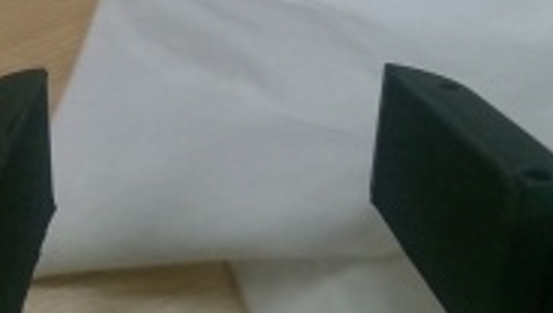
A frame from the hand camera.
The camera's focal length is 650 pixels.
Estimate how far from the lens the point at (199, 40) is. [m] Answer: 0.174 m, roughly.
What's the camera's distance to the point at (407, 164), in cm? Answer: The camera is 9.9 cm from the point at (407, 164).
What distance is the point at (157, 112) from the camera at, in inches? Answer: Estimated at 6.5 in.
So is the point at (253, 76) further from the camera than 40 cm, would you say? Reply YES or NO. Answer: NO
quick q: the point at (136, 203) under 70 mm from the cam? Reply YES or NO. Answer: NO
